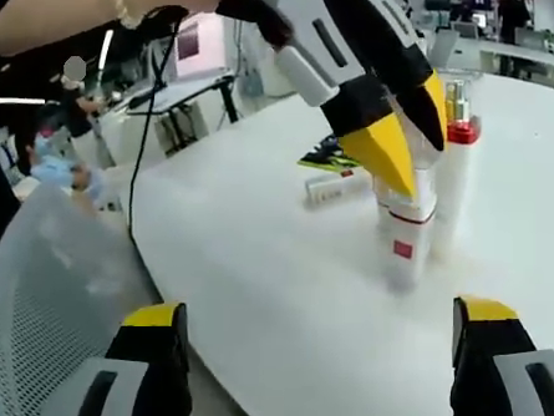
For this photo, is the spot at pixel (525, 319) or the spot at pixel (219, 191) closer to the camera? spot at pixel (525, 319)
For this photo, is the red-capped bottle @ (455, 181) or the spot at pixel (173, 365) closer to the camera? spot at pixel (173, 365)
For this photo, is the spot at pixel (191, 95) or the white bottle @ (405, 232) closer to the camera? white bottle @ (405, 232)
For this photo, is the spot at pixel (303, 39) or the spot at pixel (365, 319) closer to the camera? spot at pixel (303, 39)
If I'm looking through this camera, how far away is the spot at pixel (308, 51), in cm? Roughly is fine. 10
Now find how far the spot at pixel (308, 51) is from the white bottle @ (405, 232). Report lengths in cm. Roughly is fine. 13
